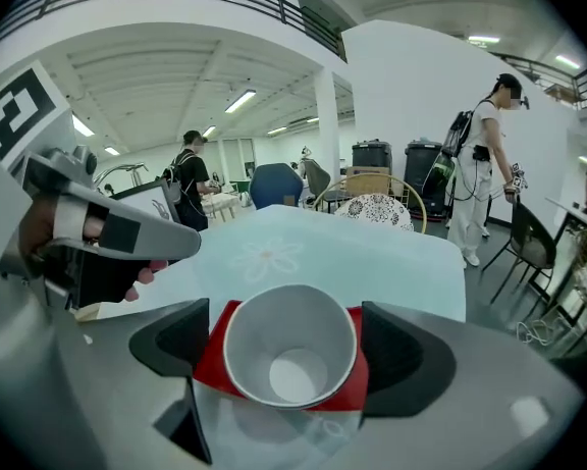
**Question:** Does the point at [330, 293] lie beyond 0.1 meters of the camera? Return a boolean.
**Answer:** True

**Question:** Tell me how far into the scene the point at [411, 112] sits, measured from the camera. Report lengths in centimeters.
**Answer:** 167.6 centimeters.

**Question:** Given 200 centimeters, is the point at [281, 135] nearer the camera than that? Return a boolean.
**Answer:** False

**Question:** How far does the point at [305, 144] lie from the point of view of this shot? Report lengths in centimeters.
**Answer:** 512.7 centimeters.

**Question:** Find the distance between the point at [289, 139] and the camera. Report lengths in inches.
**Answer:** 194.1 inches.

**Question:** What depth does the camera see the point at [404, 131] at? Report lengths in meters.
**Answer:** 1.881 meters.

